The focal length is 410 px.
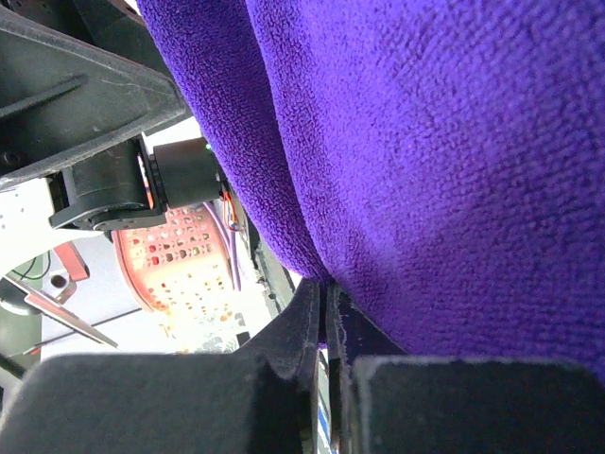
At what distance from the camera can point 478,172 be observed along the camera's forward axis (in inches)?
2.59

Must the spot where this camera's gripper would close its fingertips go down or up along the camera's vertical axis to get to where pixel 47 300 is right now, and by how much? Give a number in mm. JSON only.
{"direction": "down", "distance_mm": 115}

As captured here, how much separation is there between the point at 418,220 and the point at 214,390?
65 millimetres

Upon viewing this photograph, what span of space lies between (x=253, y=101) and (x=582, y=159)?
112 millimetres

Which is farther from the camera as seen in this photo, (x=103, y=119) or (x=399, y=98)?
(x=103, y=119)

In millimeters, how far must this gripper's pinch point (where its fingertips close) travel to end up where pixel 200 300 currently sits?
724

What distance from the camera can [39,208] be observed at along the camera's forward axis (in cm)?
37.2

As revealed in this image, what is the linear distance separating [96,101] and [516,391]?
17.0 centimetres

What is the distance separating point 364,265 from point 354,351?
4.1 cm

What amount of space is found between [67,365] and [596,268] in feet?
0.192

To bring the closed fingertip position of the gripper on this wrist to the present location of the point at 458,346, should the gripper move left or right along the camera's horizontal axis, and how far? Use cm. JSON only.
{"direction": "right", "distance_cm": 2.4}

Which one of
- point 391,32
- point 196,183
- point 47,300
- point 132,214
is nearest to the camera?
point 391,32

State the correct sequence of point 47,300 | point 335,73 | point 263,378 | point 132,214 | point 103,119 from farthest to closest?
point 47,300 > point 132,214 > point 103,119 > point 335,73 > point 263,378

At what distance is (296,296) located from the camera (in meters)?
0.115

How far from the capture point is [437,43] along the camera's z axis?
68 millimetres

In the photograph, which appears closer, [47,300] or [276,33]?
[276,33]

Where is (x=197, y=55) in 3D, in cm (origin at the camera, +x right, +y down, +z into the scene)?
(-3.5, -5.7, 13.9)

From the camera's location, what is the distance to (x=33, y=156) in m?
0.171

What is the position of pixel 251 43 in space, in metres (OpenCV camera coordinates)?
(-0.017, -0.062, 0.141)

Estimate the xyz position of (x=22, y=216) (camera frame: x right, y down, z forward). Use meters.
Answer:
(-0.251, -0.010, 0.381)

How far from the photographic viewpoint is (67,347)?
242.0 cm

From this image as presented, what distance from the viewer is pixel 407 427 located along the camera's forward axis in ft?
0.097

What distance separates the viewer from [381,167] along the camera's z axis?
0.096 meters

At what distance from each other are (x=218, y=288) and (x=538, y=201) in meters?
0.809

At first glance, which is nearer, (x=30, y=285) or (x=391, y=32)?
(x=391, y=32)

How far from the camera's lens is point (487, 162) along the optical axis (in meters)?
0.063

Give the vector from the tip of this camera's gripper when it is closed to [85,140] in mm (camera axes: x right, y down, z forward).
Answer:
(-93, -53, 17)
